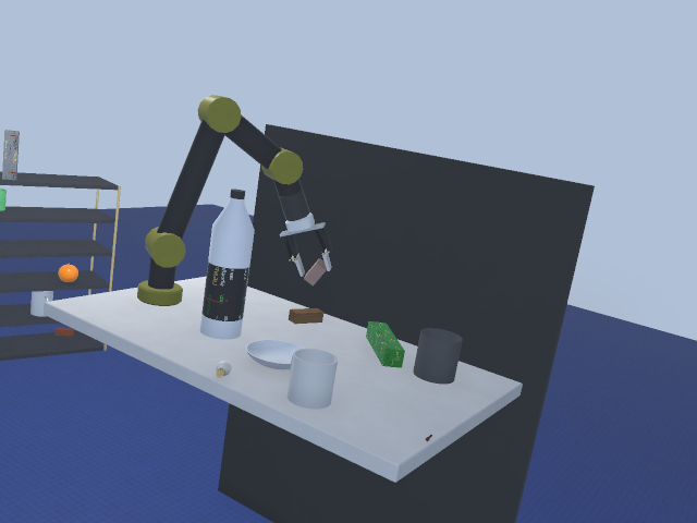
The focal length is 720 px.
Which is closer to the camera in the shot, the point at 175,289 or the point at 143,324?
the point at 143,324

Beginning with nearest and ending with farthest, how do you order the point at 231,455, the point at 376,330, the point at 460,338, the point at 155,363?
the point at 155,363 → the point at 460,338 → the point at 376,330 → the point at 231,455

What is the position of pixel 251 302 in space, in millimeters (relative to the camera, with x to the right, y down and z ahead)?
(-245, 103, 1812)

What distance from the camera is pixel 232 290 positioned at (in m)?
1.50

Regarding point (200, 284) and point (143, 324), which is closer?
point (143, 324)

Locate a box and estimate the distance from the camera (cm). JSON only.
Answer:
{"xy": [384, 344], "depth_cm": 153.2}

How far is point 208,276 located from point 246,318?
209 mm

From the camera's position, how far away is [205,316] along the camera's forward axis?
1.52 meters

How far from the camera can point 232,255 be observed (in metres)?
1.48

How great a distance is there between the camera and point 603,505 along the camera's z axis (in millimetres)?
2634

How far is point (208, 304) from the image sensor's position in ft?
4.95

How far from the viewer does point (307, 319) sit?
1.72 metres

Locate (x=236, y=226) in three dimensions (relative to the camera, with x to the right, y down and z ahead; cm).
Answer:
(-22.8, -7.2, 147.2)

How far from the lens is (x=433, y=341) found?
4.779 feet

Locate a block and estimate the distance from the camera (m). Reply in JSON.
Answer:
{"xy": [305, 315], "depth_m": 1.709}

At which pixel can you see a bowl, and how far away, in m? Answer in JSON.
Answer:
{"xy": [272, 353], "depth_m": 1.469}

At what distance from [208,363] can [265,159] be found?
1.826 feet

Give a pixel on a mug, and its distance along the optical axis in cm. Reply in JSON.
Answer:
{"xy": [437, 355], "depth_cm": 145.9}

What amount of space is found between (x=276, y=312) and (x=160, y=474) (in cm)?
91.3

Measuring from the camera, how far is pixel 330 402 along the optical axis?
1282 mm

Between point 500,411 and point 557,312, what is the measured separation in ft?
0.93
